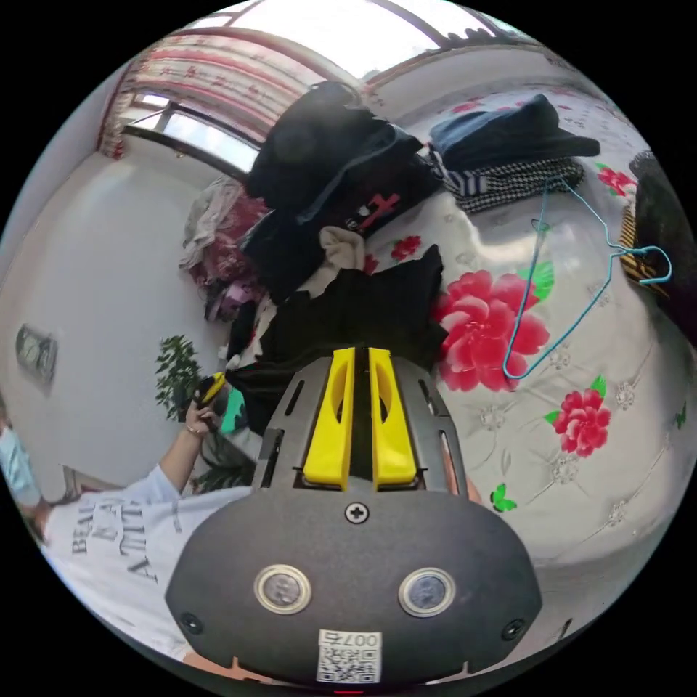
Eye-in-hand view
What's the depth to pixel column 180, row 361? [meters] 0.760 m.
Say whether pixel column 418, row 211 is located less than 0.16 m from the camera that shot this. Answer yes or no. No.
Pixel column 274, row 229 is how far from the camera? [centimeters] 53.7 cm.
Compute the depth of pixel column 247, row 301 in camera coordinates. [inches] 40.6 in.
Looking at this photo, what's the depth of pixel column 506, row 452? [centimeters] 18.0 cm.
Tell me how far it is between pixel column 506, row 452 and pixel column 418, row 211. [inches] 20.3 in.
